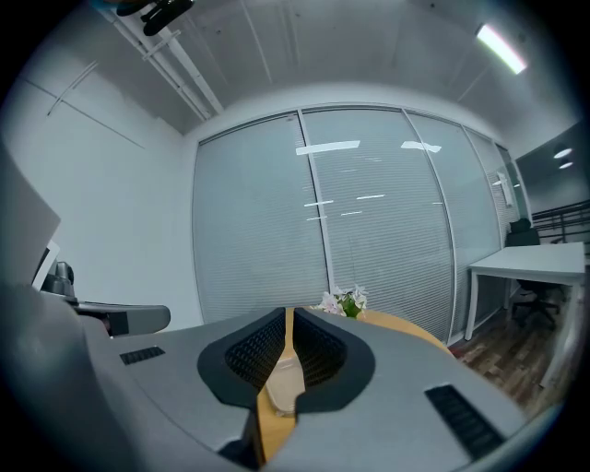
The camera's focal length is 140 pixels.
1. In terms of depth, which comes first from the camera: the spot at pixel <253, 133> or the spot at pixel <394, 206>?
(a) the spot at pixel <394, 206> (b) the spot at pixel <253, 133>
a
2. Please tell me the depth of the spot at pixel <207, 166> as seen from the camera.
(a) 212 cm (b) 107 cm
b
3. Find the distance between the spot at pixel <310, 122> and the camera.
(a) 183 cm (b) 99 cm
b
